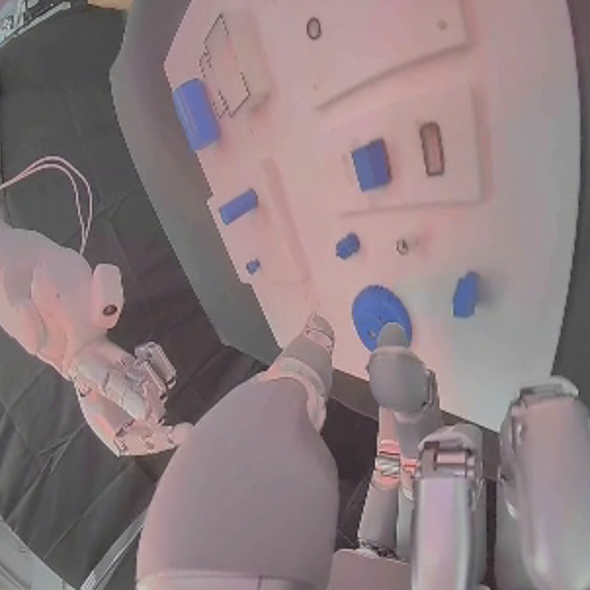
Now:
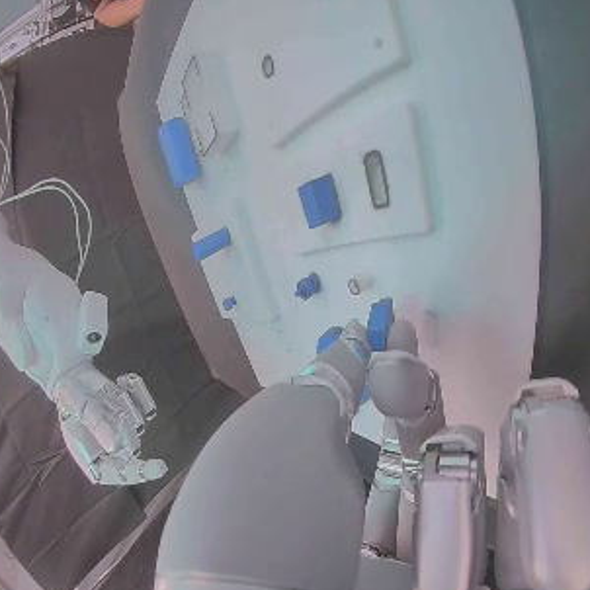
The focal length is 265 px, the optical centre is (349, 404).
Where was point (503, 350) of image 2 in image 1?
[539, 310]
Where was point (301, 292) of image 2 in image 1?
[340, 251]
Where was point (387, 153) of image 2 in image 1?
[445, 126]
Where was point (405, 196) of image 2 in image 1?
[459, 167]
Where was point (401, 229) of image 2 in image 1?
[454, 197]
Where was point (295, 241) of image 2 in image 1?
[336, 202]
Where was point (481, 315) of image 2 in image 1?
[522, 278]
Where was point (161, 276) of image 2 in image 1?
[161, 248]
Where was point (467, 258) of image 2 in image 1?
[513, 228]
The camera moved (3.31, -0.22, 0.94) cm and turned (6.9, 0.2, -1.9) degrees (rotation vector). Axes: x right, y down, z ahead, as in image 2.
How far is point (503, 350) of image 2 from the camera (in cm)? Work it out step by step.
Match in image 1: (539, 310)
Lens distortion: too large to triangulate
Depth by eye ≈ 12.6 cm
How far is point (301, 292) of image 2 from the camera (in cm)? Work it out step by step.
Match in image 1: (340, 251)
Lens distortion: too large to triangulate
Depth by eye ≈ 19.2 cm
